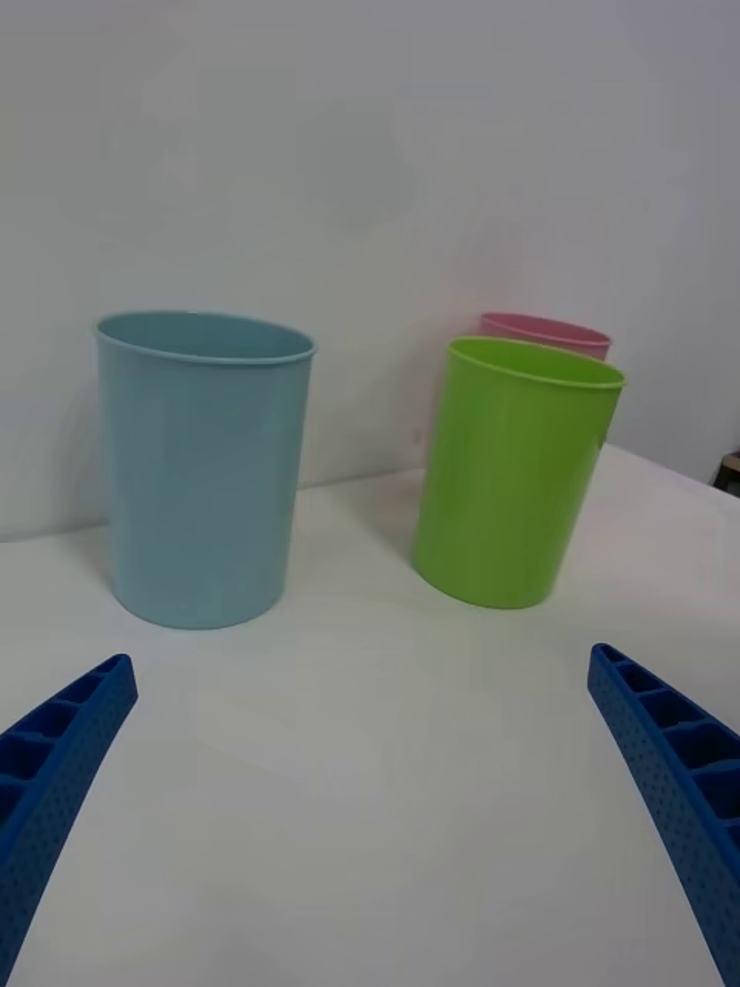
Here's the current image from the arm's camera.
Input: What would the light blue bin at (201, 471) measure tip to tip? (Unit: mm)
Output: 268
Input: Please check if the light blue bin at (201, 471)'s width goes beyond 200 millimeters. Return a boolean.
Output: False
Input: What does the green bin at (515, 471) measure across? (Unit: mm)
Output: 146
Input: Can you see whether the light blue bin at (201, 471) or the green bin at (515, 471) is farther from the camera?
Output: green bin
